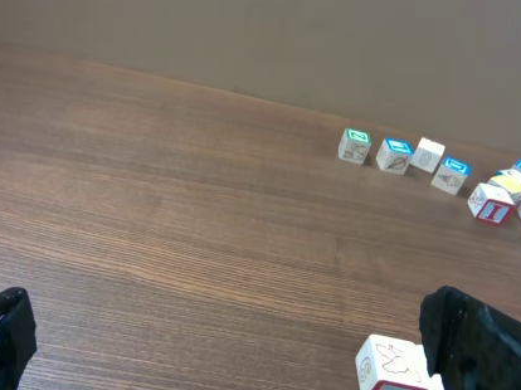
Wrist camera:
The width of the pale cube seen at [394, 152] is 3.8 centimeters.
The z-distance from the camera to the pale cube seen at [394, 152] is 48.7 centimeters.
